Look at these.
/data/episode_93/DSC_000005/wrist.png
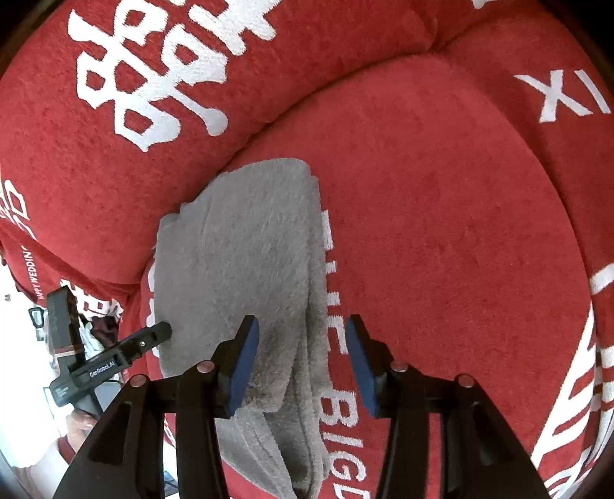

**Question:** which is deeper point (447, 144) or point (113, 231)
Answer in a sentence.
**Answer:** Point (113, 231) is further.

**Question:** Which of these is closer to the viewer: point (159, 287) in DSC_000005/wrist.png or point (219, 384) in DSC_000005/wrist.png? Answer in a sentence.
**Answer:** It's point (219, 384) in DSC_000005/wrist.png.

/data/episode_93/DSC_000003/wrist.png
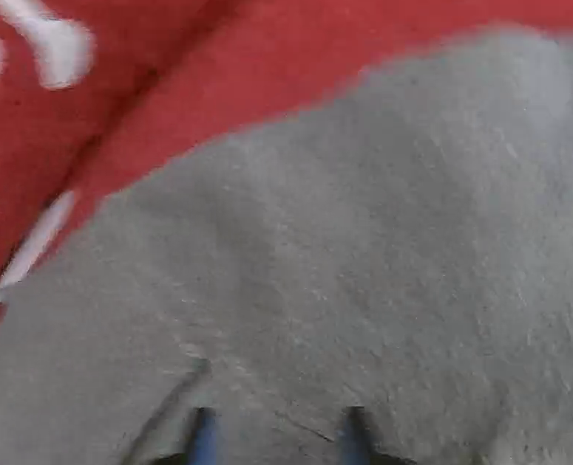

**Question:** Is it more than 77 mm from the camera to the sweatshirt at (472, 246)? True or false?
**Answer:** true

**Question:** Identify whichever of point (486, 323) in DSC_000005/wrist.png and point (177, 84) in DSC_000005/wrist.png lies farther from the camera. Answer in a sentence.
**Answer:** Point (177, 84) in DSC_000005/wrist.png is the farther one.

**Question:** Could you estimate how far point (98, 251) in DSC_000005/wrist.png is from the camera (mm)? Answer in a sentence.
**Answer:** It's about 309 mm away.

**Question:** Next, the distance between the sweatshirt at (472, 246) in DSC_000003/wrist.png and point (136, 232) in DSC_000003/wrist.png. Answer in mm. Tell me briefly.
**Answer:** Best guess: 153 mm.

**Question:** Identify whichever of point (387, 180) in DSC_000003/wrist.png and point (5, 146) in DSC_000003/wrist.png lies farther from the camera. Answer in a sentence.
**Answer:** The farther one is point (5, 146) in DSC_000003/wrist.png.

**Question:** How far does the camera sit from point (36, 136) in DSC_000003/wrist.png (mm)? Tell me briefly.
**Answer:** 257 mm.

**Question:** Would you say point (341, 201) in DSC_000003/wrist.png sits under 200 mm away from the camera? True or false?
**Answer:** true

